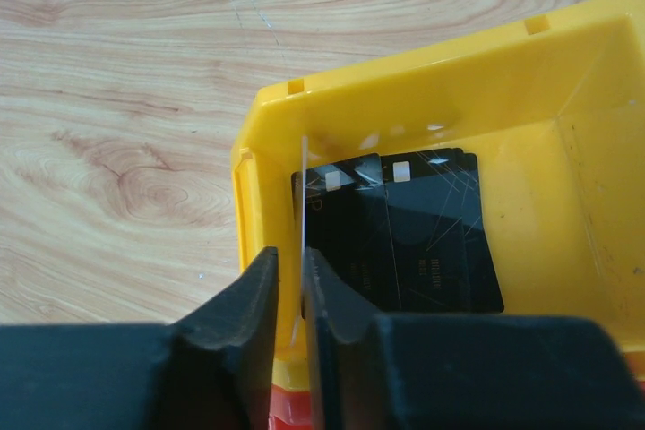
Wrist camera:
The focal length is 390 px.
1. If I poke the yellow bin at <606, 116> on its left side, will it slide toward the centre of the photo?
No
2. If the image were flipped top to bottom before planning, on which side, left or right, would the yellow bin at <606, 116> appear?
Right
